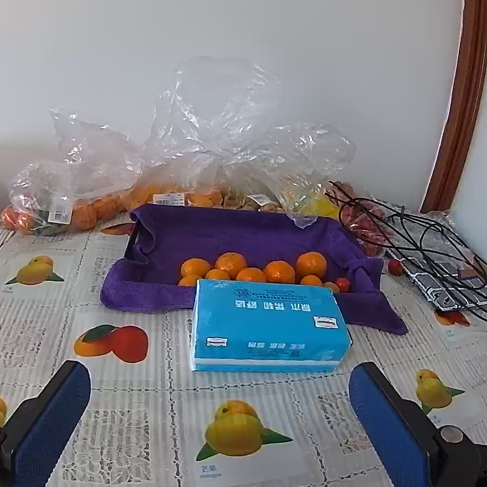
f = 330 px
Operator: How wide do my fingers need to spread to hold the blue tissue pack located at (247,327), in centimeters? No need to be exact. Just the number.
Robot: 9
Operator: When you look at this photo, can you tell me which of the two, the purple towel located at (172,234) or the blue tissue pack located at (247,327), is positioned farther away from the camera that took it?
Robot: purple towel
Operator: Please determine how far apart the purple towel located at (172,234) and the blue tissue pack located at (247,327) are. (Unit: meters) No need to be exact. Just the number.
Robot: 0.26
